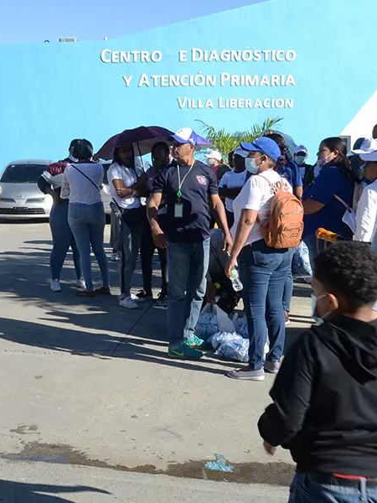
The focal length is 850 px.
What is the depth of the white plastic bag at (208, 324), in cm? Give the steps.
Opposite edges: (214, 304), (203, 339)
Real size ≈ 31.6 cm
Size in the image = √((214 − 203)² + (339 − 304)²) = 37 px
Depth = focal length × real size ÷ size in the image = 850 × 31.6 ÷ 37 = 725.9 cm
